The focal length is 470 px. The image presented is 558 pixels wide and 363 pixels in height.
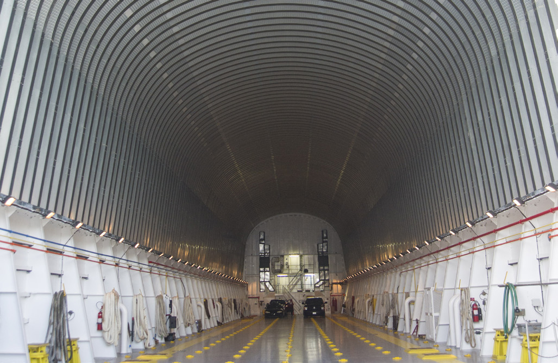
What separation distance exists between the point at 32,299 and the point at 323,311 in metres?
31.2

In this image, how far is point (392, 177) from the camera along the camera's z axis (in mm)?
22453

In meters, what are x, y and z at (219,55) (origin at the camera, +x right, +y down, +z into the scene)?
(-1.92, -4.08, 15.21)

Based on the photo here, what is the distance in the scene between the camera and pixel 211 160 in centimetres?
2408

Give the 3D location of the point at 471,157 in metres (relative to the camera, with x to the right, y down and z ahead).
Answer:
(5.42, -0.68, 13.18)

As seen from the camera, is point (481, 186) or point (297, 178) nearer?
point (481, 186)

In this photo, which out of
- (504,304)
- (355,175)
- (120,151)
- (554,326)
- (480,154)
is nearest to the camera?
(554,326)

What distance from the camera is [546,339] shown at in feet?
26.3

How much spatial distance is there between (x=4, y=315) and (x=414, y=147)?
14.5m

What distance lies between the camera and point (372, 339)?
16.1 metres

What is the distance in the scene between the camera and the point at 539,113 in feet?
30.0

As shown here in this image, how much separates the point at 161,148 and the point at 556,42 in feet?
45.2

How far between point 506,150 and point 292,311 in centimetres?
3478

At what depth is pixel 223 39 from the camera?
1438cm

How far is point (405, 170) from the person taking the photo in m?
20.3

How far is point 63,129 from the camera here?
11.3 m

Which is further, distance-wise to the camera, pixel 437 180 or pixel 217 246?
pixel 217 246

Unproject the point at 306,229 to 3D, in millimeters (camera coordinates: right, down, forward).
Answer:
(2720, 4760, 46938)

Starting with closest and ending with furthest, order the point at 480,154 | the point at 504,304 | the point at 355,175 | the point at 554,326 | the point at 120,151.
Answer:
the point at 554,326 → the point at 504,304 → the point at 480,154 → the point at 120,151 → the point at 355,175

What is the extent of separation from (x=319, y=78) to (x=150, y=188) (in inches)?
302

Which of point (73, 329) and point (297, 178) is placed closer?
point (73, 329)

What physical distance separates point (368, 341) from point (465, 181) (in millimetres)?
6050

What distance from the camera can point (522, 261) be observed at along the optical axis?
998cm
